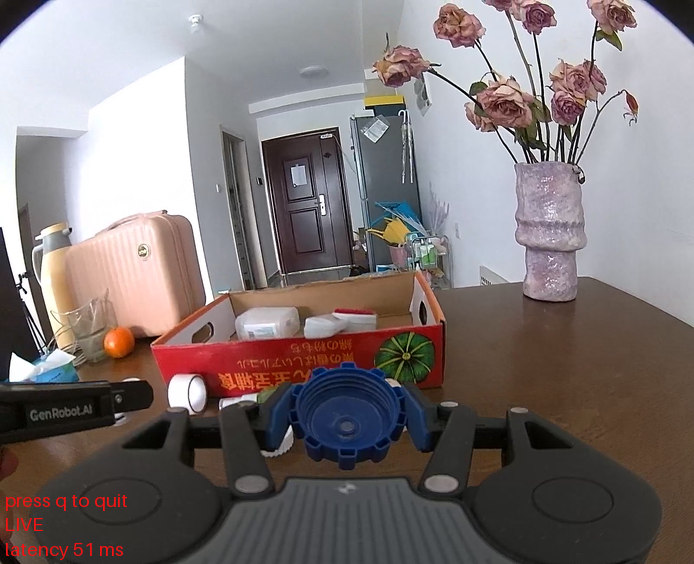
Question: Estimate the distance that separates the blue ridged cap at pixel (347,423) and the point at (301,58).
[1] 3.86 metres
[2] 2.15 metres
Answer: [1]

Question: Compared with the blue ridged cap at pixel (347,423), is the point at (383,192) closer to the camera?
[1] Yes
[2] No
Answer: [2]

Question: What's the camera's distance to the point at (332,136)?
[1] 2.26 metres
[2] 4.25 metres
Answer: [2]

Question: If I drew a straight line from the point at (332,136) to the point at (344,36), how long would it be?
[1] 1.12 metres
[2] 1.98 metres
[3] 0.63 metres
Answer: [2]

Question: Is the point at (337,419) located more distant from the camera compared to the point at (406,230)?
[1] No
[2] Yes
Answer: [1]

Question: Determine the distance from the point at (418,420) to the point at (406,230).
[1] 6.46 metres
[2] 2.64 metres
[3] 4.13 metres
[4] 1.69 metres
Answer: [2]

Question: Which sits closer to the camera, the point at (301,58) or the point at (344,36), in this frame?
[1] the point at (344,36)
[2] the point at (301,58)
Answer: [1]

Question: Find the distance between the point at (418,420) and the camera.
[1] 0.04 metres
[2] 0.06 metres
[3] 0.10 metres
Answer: [3]

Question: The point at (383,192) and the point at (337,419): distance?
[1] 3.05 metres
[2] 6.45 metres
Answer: [1]

